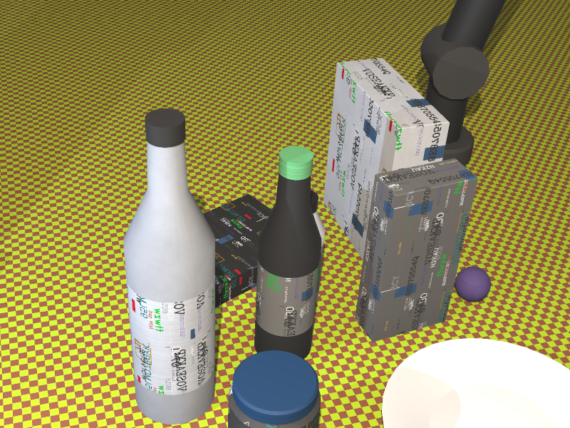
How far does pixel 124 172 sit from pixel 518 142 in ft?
1.948

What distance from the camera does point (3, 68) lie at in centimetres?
132.8

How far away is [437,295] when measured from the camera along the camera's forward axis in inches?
33.15

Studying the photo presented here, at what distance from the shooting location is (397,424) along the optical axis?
2.396 feet

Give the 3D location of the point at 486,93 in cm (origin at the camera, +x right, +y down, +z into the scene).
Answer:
(34.2, -20.5, 134.9)

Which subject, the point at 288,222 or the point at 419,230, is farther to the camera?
the point at 419,230

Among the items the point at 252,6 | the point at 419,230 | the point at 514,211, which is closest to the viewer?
the point at 419,230

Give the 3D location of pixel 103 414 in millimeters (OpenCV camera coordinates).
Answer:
(-170, 188, 743)

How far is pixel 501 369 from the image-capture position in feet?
2.639

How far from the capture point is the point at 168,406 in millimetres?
724

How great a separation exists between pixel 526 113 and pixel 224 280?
67.3 cm

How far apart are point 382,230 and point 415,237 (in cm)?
3.3

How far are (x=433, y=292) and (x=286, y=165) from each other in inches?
9.68

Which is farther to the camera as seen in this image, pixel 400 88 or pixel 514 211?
pixel 514 211

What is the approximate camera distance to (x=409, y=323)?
2.784 ft

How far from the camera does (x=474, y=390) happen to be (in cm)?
78.7

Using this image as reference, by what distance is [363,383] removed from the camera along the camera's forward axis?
0.793 m
